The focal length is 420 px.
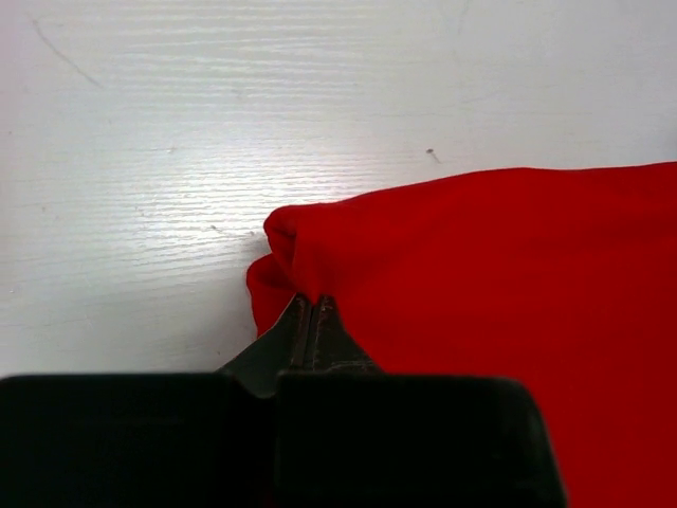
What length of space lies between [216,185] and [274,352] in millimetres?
136

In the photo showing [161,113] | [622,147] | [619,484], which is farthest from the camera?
[622,147]

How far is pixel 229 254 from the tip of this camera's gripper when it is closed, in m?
0.077

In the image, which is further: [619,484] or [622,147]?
[622,147]

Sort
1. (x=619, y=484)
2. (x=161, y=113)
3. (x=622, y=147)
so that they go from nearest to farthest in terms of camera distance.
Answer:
(x=161, y=113) → (x=619, y=484) → (x=622, y=147)

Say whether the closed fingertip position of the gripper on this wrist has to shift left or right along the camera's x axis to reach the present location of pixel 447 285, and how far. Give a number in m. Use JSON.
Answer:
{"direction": "right", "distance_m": 0.065}

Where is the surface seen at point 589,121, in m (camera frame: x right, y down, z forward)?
(0.164, -0.086, 0.259)

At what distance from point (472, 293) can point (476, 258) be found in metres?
0.018

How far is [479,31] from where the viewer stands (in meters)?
0.242

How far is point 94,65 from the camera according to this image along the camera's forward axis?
0.196m

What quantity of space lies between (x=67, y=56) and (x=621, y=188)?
0.979 ft

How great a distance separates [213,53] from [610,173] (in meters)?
0.230

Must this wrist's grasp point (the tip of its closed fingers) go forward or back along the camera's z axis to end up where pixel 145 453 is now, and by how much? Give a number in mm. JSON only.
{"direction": "back", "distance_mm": 118}

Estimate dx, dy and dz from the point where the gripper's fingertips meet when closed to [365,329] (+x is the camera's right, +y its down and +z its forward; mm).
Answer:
(22, 17, 50)

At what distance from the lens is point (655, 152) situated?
27.1cm

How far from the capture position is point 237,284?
0.686 ft

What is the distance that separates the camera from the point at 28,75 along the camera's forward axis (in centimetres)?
18.9

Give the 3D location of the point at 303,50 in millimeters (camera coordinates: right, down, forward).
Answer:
(-14, -110, 218)

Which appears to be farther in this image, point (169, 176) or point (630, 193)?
point (630, 193)

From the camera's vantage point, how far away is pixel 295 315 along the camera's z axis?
119mm

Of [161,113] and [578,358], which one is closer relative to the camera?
[161,113]

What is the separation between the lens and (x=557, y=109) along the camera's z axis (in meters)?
0.254

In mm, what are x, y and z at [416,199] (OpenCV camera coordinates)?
(43, -29, 207)

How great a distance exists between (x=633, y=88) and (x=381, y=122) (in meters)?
0.178

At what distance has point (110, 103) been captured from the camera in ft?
0.646

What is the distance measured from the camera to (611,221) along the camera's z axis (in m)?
0.232

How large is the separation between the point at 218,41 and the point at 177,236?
10.1cm
